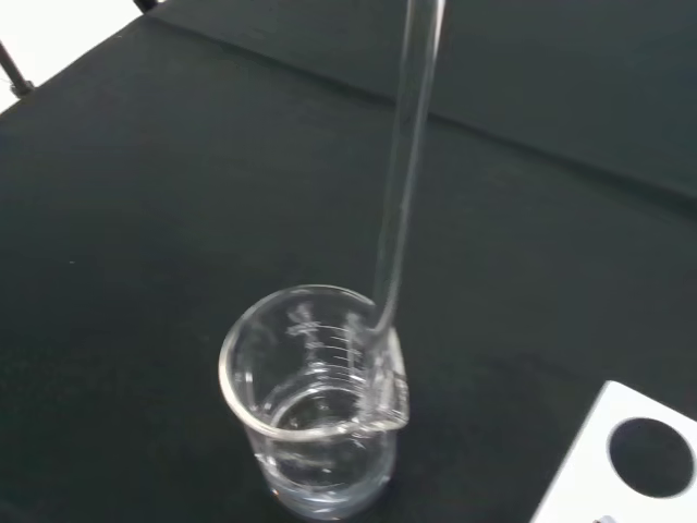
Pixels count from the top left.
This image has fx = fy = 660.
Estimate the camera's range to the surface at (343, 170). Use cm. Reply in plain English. That's 45.3 centimetres.
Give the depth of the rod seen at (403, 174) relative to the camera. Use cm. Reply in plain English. Estimated at 44.5 centimetres.
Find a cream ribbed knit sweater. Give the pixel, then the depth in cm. No cream ribbed knit sweater in view, so I can't say.
